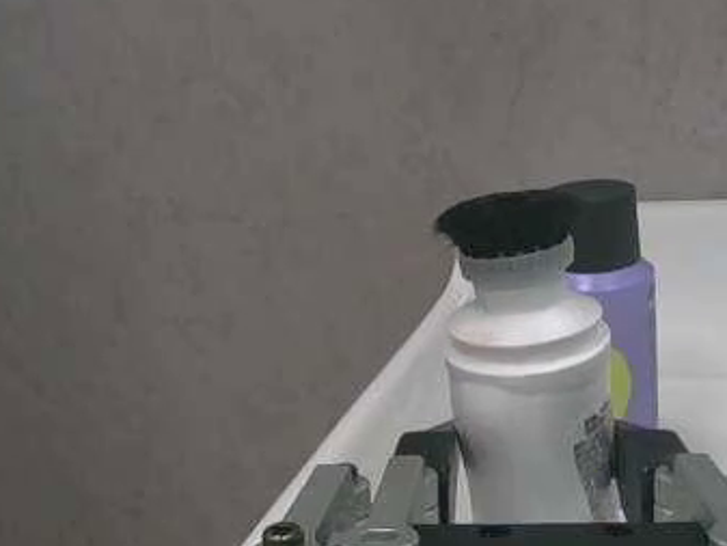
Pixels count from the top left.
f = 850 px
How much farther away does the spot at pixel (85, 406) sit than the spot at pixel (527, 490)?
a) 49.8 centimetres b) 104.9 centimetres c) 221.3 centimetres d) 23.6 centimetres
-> a)
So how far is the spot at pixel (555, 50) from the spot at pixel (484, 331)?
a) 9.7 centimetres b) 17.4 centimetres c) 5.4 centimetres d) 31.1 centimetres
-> d)
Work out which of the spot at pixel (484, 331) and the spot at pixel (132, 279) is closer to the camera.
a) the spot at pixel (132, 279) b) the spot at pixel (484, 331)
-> b)
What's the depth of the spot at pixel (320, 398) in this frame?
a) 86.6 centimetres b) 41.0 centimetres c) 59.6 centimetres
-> c)
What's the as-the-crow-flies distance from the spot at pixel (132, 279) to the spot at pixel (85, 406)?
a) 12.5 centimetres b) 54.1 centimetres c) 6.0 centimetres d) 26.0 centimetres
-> a)
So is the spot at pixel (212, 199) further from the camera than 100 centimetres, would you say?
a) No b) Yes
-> a)
